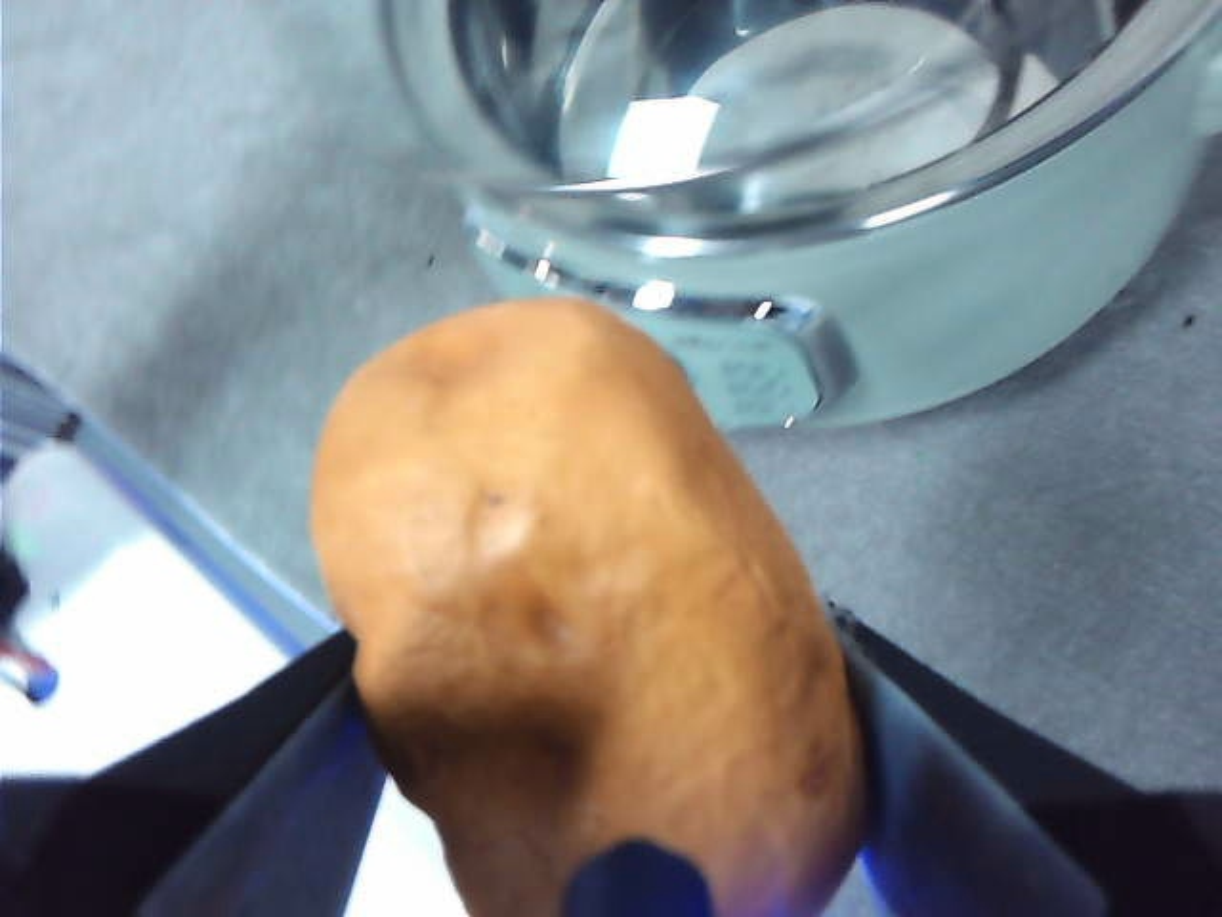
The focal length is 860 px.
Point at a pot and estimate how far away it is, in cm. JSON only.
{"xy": [900, 287], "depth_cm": 21.0}
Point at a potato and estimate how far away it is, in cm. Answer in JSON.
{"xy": [583, 595], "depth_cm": 8.4}
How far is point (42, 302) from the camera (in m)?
0.475
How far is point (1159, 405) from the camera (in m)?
0.285
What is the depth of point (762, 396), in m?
0.250
